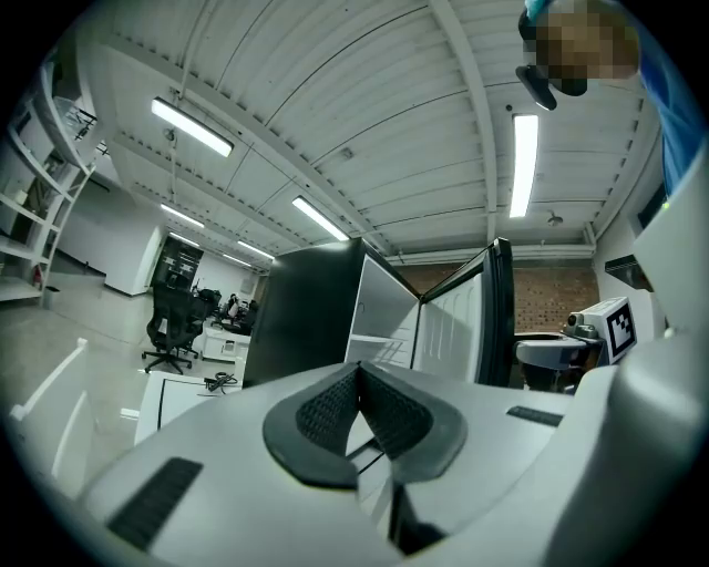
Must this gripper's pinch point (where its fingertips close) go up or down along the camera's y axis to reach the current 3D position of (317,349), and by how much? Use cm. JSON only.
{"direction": "down", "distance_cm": 6.9}

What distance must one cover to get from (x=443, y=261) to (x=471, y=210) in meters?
1.06

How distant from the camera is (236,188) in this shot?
7.943 feet

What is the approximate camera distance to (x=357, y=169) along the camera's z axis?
1839 mm

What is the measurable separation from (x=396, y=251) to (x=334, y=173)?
6.974ft

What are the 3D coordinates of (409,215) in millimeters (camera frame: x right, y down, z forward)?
(831, -1018, 2438)

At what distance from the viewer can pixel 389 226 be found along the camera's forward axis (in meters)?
2.81

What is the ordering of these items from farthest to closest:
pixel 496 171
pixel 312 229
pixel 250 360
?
pixel 312 229
pixel 496 171
pixel 250 360

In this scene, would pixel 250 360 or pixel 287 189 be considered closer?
pixel 250 360

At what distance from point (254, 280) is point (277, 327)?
4.84 meters

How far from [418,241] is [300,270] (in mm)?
3089

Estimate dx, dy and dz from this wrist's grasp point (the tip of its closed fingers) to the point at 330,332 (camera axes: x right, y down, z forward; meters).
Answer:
(-0.051, 0.035, 0.168)

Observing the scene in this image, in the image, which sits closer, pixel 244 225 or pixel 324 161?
pixel 324 161

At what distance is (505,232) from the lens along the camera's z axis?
2057 millimetres

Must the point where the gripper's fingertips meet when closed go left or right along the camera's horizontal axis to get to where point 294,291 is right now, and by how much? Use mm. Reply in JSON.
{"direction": "left", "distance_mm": 152}

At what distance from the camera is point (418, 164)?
1.58 m

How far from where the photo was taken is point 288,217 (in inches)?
124.65

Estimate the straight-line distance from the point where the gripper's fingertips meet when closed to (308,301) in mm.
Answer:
250

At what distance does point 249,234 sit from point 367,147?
156.50 inches

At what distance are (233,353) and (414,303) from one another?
3.12 m

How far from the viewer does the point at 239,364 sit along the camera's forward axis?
59.9 centimetres

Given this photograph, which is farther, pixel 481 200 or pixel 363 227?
pixel 363 227

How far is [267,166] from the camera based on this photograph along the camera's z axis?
1.93 metres

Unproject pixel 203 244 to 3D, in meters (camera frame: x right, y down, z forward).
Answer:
(-4.398, -1.064, 3.812)

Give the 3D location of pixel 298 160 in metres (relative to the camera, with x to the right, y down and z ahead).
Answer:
(-0.699, -1.486, 1.740)

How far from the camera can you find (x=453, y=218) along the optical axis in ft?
7.31

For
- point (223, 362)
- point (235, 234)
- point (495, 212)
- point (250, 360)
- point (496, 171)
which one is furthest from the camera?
point (235, 234)
